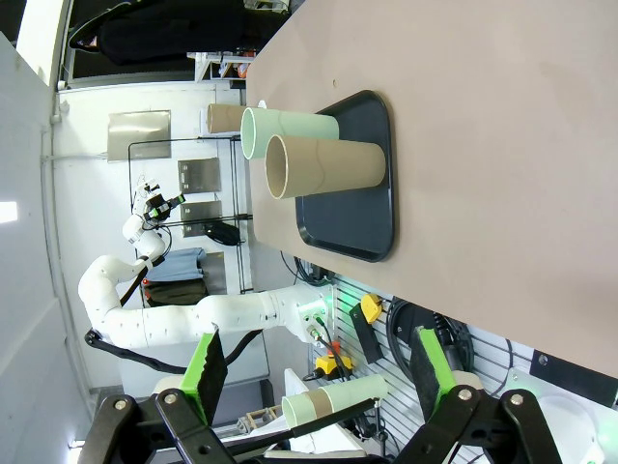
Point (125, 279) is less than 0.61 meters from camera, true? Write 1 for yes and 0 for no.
0

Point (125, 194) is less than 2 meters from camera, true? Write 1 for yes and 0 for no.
0

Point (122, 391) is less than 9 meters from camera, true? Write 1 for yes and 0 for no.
1

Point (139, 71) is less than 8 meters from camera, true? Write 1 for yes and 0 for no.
1

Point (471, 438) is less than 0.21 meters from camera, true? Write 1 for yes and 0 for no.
1

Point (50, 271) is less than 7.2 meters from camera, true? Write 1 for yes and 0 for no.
1

